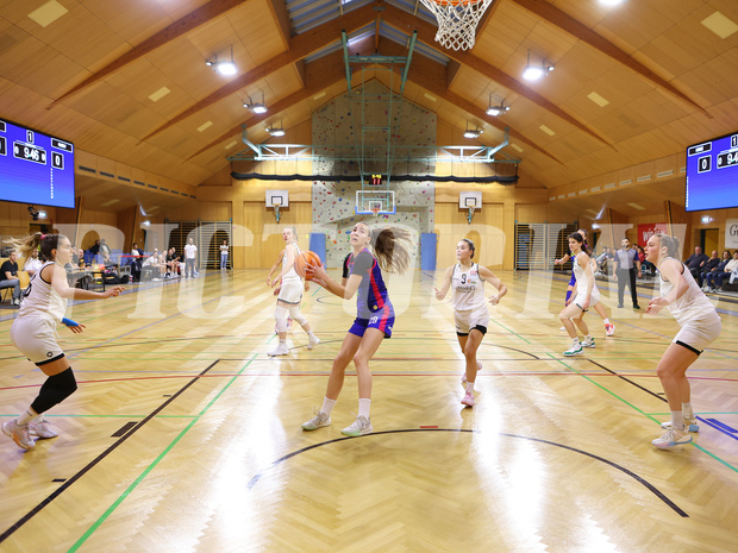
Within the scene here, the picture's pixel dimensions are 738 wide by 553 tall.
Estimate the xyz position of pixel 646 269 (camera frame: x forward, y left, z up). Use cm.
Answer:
(2082, -1229, 32)

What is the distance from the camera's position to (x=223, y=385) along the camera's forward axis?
5.57 meters

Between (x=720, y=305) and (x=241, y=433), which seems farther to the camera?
(x=720, y=305)

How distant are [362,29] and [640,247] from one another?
15313mm

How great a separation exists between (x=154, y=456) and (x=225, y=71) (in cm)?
1266

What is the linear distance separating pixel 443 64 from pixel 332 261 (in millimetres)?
11244

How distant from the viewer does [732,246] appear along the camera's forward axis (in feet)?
54.6

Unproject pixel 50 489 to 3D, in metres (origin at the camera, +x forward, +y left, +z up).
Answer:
(3.24, 2.11, -1.41)

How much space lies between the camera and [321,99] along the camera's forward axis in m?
24.3

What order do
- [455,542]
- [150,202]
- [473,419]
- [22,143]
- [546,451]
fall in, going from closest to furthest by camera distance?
[455,542] → [546,451] → [473,419] → [22,143] → [150,202]

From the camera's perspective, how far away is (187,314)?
11.0 meters

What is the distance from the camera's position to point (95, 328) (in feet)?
30.2

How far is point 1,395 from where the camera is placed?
5.19 meters

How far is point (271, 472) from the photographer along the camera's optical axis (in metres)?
3.47

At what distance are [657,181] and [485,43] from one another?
7.98 metres

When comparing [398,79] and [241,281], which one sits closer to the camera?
[241,281]

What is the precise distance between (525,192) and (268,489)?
2595 centimetres

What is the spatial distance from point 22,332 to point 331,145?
2031 cm

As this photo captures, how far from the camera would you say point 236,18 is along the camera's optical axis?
13.3 meters

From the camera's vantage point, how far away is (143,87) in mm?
14134

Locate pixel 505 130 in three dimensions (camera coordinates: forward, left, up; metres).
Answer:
(21.70, -6.23, 6.68)

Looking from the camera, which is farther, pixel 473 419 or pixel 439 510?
pixel 473 419

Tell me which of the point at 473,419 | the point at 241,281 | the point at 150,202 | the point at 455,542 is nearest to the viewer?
the point at 455,542
